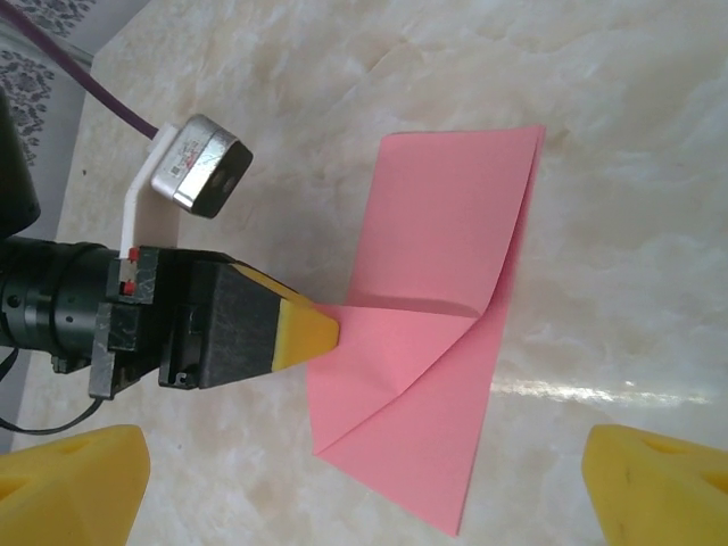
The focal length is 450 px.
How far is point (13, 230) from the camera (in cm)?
18.5
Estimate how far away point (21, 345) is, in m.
0.200
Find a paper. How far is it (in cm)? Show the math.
Location: (398, 397)
Opposite edges: (374, 489), (453, 134)
Apparent size = sqrt((453 - 374)^2 + (489 - 134)^2) = 364 px
Real size ≈ 18.9 cm
Distance from the camera = focal length * real size / apparent size = 450 * 18.9 / 364 = 23.4 cm
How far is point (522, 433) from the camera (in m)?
0.186
